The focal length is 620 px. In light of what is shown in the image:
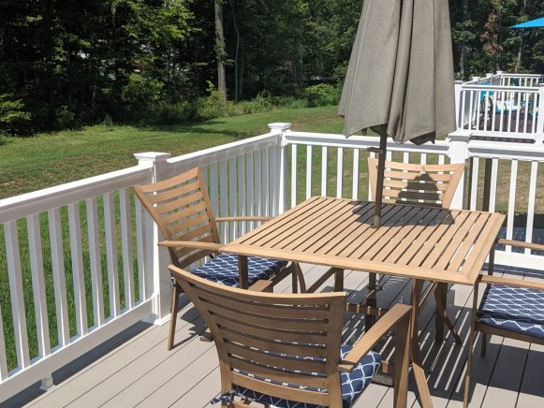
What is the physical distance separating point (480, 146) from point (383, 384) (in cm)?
215

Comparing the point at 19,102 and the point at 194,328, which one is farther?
the point at 19,102

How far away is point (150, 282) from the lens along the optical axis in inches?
157

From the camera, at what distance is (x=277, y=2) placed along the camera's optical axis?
80.1ft

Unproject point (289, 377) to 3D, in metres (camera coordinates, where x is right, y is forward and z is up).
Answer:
(0.06, 2.14, -0.59)

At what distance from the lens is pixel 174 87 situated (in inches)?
850

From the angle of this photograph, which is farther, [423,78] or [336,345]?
[423,78]

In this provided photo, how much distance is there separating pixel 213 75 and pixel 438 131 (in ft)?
70.9

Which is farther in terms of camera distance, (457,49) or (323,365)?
(457,49)

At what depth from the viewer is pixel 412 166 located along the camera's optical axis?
4.16m

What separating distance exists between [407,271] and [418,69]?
935 mm

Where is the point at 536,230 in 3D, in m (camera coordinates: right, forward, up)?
(3.43, 7.86, -0.35)

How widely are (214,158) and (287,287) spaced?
1.07m

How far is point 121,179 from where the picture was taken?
3464 millimetres

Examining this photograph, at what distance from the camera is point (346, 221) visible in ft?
11.1

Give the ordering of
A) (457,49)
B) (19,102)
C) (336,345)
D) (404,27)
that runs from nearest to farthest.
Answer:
(336,345) < (404,27) < (19,102) < (457,49)

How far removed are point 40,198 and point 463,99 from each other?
29.7ft

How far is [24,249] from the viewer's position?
6.39 m

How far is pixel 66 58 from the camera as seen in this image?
16.8m

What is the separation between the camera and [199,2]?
22927mm

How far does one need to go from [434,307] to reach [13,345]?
2.85 meters

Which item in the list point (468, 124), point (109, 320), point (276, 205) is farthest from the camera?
point (468, 124)

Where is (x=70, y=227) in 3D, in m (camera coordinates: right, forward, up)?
(-1.02, 3.27, -0.12)
